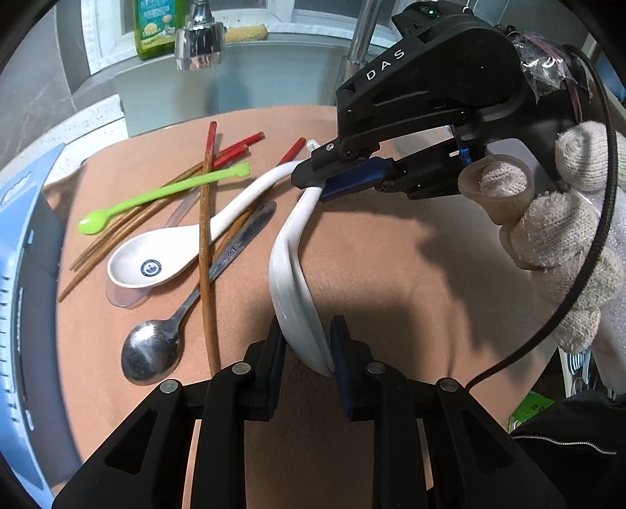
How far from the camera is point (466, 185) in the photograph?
0.278 feet

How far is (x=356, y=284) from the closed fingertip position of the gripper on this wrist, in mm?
51

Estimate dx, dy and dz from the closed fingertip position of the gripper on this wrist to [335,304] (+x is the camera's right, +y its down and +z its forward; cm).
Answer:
(1.8, -0.5, 2.6)

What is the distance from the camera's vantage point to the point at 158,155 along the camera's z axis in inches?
7.71

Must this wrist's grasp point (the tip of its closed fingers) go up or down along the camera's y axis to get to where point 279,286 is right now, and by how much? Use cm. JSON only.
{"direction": "up", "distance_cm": 2.1}

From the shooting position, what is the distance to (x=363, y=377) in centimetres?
7.5

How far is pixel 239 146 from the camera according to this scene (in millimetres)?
199

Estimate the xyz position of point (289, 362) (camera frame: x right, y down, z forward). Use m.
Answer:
(-0.012, 0.062, 0.135)

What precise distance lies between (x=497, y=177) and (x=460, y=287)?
13.6 cm

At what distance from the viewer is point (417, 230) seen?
19.8 cm

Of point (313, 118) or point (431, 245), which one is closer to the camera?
point (431, 245)

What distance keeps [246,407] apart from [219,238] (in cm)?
12.4

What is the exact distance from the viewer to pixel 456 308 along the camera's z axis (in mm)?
170

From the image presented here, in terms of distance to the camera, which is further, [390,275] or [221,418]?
[390,275]

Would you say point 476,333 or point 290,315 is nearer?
point 290,315

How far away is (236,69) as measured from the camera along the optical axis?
0.234 metres

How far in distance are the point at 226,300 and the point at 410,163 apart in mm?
149

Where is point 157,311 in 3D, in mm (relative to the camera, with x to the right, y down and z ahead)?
(-102, 34, 135)

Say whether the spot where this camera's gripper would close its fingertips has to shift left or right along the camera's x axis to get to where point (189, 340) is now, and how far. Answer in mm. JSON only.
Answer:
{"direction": "left", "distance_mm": 74}

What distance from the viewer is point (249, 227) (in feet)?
0.558

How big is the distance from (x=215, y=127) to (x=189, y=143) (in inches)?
1.40

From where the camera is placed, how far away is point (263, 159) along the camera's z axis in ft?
0.672

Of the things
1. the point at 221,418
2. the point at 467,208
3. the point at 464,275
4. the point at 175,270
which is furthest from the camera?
the point at 467,208

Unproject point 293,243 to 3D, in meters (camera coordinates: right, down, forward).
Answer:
(-0.009, -0.009, 0.140)

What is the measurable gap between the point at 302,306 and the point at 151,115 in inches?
12.95

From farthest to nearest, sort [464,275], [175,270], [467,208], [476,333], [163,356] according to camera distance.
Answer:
[467,208] → [464,275] → [476,333] → [175,270] → [163,356]

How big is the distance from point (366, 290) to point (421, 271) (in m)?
0.054
